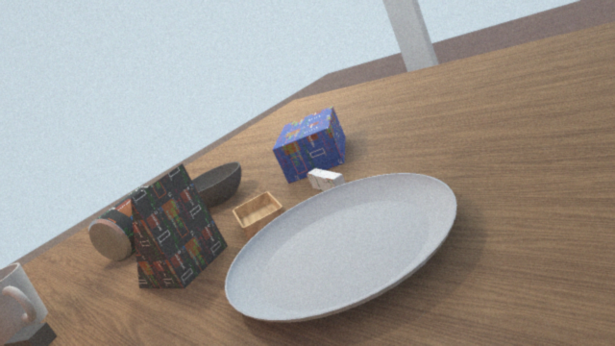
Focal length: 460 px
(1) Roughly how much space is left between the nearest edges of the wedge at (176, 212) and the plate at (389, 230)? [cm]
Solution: Around 7.0cm.
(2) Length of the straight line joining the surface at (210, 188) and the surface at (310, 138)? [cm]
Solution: Around 17.2cm.
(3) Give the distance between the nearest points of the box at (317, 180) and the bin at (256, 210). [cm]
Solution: Around 5.5cm.
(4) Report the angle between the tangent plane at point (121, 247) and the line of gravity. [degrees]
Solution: Around 0°.
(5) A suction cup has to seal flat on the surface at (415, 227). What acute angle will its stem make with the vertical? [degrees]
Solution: Around 0°.
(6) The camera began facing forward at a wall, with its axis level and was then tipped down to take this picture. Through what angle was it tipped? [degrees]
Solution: Around 18°.
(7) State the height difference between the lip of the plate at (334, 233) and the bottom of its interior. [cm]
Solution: Around 1.7cm.
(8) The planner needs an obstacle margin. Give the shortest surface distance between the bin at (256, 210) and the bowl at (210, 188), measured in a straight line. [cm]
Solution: Around 8.6cm.
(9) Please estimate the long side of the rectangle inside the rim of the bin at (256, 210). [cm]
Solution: Around 8.1cm.
